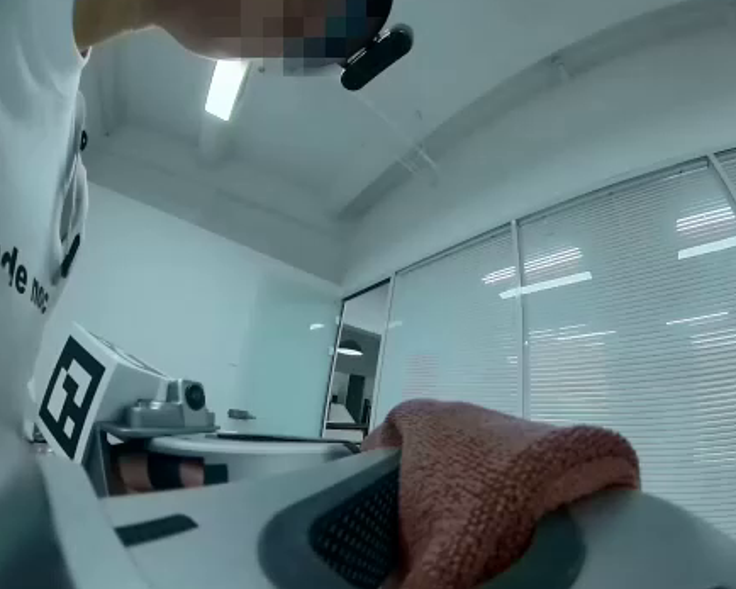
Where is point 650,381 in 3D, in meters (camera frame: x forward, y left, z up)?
(0.513, -0.958, -0.283)

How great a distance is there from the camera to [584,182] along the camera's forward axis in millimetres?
971

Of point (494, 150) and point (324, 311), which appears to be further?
point (324, 311)

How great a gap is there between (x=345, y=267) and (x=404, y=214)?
100.9 centimetres

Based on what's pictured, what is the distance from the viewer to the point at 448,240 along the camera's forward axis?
5.588 ft

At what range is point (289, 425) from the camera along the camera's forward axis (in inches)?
88.11

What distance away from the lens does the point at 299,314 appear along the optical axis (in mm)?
2616

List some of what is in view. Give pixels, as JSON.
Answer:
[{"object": "cloth", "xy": [472, 513]}]

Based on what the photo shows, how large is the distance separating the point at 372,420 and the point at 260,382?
3.734ft

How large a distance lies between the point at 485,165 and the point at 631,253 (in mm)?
1247

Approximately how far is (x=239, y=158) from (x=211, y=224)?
33.85 inches

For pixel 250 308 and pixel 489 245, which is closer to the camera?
pixel 489 245

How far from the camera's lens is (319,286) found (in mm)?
2819

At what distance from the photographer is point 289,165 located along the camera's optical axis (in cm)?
269.7

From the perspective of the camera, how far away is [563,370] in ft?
2.671

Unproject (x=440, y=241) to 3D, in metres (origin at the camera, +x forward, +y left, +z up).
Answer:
(1.774, -0.503, 0.385)

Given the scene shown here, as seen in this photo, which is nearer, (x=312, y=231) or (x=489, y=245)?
(x=489, y=245)

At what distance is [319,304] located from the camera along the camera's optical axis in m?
2.756
